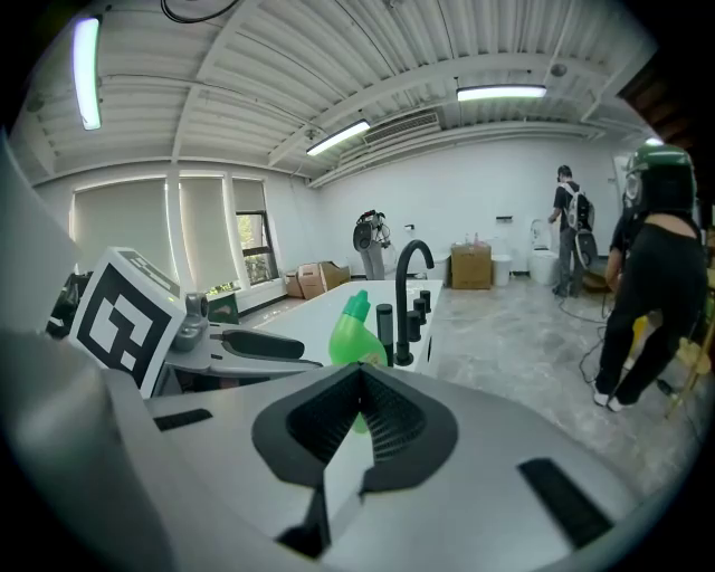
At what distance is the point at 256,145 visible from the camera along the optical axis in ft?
6.90

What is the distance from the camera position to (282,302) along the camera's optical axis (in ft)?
10.08

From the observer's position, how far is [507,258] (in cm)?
195.3

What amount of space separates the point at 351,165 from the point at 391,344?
3.63 m

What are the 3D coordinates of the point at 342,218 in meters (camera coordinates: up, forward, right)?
(1.593, 3.900, -0.401)

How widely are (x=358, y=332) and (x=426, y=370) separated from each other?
1.471ft

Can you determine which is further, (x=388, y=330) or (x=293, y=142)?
(x=293, y=142)

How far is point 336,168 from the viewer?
10.887ft

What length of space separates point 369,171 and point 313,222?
69.37 inches

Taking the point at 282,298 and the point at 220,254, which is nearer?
the point at 220,254

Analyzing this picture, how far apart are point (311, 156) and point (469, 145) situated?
303.2cm

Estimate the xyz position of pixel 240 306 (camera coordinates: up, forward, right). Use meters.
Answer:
(-0.387, 2.511, -2.017)

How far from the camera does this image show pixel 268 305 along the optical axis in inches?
116.26

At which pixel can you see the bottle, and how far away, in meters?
(358, 336), 0.186 meters

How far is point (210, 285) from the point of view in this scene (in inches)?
87.51

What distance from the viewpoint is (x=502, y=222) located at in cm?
225.0

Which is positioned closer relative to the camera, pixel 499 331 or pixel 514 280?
pixel 499 331

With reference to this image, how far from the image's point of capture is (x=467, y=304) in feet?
5.77
